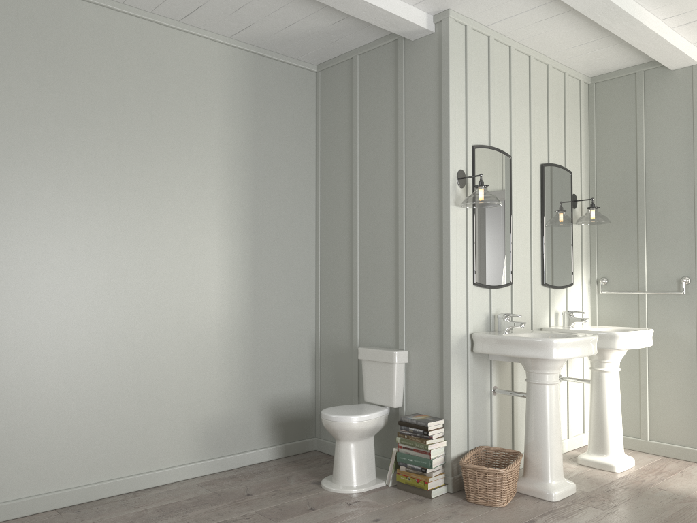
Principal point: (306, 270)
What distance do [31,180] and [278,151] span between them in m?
1.65

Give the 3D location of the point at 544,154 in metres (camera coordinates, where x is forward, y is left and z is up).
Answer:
(4.18, -1.66, 0.81)

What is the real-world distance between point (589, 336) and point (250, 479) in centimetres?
214

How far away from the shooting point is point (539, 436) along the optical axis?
339 cm

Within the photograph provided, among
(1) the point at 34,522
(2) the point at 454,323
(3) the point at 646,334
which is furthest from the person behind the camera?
(3) the point at 646,334

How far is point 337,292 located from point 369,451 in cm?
111

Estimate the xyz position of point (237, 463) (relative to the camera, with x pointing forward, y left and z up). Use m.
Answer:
(3.86, 0.45, -1.24)

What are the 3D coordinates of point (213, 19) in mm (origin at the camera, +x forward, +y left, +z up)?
(3631, 560, 1517)

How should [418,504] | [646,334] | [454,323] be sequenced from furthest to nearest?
[646,334]
[454,323]
[418,504]

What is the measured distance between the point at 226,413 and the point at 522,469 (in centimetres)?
193

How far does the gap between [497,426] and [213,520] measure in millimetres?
1826

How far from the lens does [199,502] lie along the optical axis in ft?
10.7

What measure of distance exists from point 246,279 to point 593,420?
247 centimetres

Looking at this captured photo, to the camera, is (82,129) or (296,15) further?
(296,15)

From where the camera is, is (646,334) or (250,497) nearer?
(250,497)

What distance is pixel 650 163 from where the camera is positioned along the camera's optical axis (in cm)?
429

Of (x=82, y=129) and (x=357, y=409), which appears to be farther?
(x=357, y=409)

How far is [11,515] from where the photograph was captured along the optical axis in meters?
3.00

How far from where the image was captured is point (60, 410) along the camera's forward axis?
318cm

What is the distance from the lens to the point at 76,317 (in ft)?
10.6

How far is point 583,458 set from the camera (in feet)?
13.0

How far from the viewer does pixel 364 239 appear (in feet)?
13.1

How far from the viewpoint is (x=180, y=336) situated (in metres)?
3.64
